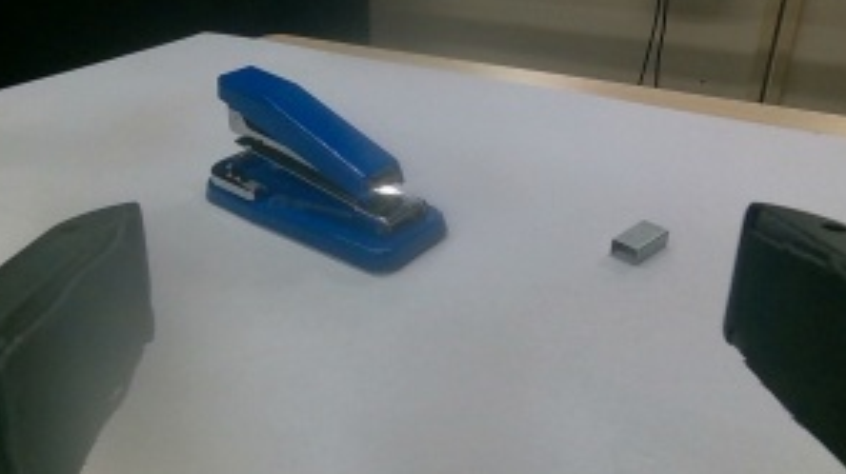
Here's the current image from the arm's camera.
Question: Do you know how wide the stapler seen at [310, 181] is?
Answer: Around 2.3 inches, I'd say.

